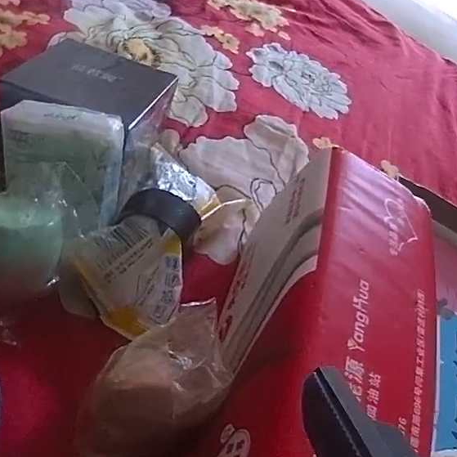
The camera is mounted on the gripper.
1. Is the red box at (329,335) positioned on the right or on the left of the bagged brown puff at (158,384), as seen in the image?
right
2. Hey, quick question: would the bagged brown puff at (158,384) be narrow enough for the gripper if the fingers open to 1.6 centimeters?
no
